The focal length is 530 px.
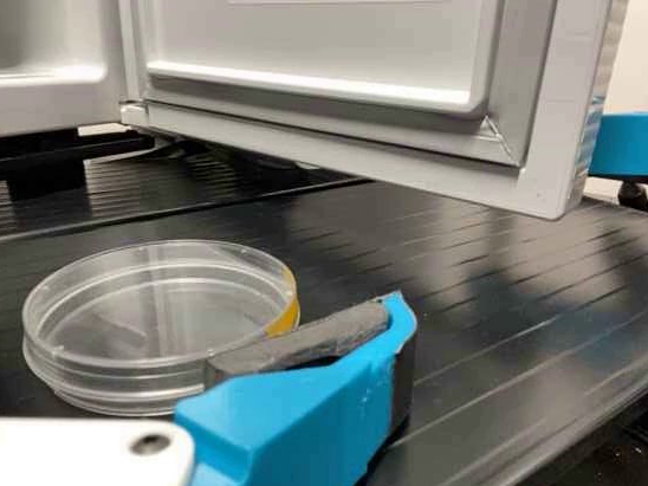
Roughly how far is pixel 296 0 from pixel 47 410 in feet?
0.723

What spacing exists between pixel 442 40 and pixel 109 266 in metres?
0.168

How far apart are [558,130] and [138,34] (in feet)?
0.975

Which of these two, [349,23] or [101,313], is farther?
[349,23]

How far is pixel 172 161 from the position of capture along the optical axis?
18.06 inches

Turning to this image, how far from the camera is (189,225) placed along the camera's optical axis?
31.4cm

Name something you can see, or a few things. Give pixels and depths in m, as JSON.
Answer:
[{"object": "dish", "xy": [151, 315], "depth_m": 0.200}]

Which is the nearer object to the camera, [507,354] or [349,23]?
[507,354]

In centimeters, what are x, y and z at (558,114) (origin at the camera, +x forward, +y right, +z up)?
(20.3, 8.9, 4.9)

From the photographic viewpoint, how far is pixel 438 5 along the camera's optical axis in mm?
224

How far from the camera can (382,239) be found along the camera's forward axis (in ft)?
0.983

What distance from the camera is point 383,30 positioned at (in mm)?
245

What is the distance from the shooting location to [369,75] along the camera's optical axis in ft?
0.841

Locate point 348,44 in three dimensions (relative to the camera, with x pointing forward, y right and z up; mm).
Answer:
(261, 12, 96)

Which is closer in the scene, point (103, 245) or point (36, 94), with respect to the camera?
point (103, 245)

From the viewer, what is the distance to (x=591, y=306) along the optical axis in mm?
234

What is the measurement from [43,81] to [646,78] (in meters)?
0.824

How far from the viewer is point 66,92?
37.9 cm
